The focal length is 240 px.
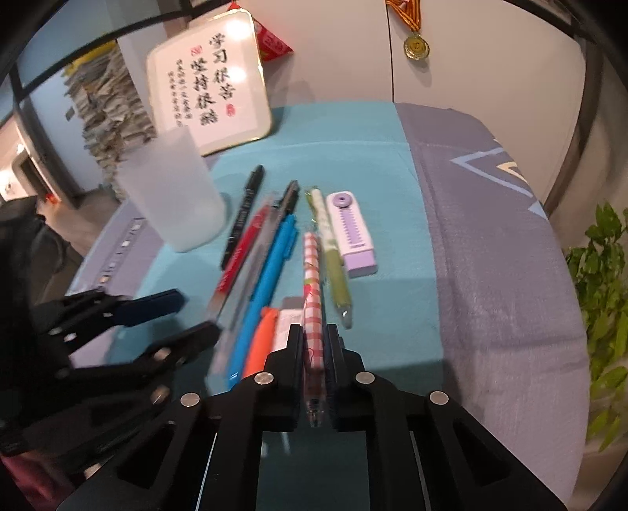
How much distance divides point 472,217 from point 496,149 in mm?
177

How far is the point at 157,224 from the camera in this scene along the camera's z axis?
17.7cm

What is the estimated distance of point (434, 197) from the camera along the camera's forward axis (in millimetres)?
195

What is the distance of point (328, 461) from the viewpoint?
0.322ft

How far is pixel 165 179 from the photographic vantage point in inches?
5.75

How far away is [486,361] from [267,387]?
12.7 centimetres

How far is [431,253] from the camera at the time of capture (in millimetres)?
163

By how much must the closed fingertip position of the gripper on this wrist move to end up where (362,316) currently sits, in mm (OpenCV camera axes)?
(30, -7, 16)

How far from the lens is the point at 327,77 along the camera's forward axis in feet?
1.496

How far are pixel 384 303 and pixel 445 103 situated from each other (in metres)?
0.568

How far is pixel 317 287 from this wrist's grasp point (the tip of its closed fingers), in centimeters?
3.1

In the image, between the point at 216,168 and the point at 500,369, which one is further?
the point at 216,168

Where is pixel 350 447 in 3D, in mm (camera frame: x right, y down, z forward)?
(20, 94, 102)

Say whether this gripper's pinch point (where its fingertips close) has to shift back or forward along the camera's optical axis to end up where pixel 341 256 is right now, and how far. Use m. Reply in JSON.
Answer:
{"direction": "forward", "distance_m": 0.033}

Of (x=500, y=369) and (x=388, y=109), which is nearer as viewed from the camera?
(x=500, y=369)

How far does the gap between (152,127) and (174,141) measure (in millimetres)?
939

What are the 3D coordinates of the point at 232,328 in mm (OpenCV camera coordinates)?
(-53, 40, 152)

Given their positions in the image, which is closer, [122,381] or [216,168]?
[122,381]

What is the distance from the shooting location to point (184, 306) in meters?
0.170

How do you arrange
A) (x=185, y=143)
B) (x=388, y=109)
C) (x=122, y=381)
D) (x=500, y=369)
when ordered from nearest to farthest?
(x=122, y=381) < (x=500, y=369) < (x=185, y=143) < (x=388, y=109)

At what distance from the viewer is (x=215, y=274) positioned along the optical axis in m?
0.184

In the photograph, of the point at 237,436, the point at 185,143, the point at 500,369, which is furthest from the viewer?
the point at 185,143

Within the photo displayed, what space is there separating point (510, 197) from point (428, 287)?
0.159m

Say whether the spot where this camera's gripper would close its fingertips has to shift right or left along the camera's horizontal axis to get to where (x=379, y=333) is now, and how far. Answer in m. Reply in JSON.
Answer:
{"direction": "right", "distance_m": 0.039}

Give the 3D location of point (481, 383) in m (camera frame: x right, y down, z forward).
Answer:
(0.099, 0.068, 0.104)

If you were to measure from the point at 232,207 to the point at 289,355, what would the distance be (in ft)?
0.593

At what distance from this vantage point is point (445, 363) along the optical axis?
118 millimetres
